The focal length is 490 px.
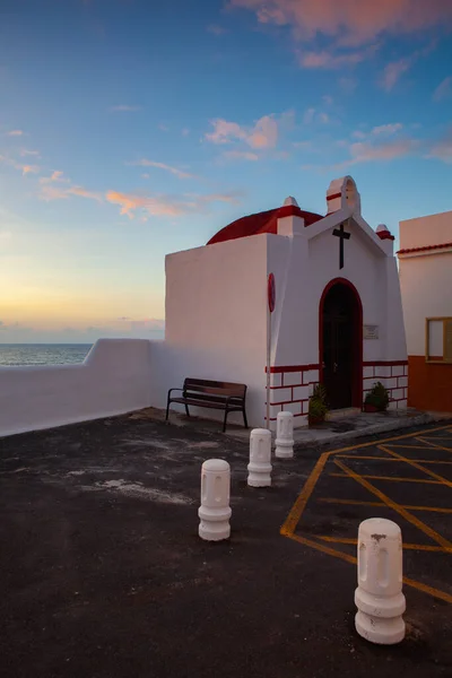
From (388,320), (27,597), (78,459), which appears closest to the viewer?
(27,597)

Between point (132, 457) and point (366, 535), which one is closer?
point (366, 535)

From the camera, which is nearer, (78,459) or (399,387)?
(78,459)

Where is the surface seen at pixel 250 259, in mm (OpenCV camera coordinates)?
(520, -1704, 10555)

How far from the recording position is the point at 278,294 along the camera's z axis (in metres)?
10.4

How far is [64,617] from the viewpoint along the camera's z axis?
345 cm

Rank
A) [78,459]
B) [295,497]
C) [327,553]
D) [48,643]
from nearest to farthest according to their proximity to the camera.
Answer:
[48,643]
[327,553]
[295,497]
[78,459]

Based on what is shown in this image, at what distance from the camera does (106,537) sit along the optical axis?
4.86 metres

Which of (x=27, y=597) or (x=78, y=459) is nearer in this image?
(x=27, y=597)

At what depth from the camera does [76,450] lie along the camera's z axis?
8.78 metres

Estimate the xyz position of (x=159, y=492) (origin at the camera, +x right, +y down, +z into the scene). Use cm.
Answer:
(-85, 196, 631)

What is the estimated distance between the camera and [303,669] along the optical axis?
9.57 ft

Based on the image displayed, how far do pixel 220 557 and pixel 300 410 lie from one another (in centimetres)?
644

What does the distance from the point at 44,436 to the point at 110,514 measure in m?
5.10

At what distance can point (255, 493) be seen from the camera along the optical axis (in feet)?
20.5

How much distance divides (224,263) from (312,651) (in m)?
9.01

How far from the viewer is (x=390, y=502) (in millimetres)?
5973

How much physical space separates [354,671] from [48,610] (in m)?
2.13

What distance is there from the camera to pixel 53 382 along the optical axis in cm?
1109

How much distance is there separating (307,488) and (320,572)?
7.81 feet

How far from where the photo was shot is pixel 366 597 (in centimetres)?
323

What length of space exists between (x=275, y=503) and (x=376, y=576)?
2740 mm

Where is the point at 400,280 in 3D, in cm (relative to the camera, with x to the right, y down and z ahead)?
(537, -179, 1517)
